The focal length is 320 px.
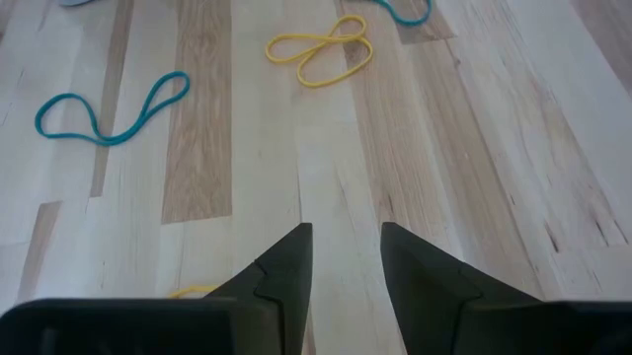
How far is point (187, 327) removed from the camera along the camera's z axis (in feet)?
0.118

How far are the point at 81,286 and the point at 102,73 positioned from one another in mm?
168

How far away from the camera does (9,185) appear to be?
0.222 metres

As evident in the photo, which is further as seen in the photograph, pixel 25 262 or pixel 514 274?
pixel 25 262

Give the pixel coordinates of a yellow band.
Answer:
(321,48)

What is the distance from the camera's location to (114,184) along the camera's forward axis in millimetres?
215

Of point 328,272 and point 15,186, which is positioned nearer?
point 328,272

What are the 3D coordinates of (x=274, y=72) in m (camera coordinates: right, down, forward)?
(-0.033, -0.081, 0.240)

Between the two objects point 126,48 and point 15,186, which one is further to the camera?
point 126,48

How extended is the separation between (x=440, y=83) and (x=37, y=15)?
362 millimetres

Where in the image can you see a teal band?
(112, 140)

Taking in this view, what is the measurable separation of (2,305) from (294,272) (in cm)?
22.6

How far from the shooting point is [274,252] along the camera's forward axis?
0.261 ft

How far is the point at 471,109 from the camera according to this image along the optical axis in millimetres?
213

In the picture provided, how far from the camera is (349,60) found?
23.8 centimetres

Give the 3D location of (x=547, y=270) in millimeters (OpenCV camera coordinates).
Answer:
(123, 49, 170)

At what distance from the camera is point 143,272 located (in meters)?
0.190

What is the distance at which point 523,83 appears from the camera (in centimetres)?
21.7

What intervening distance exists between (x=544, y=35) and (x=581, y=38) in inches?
0.94
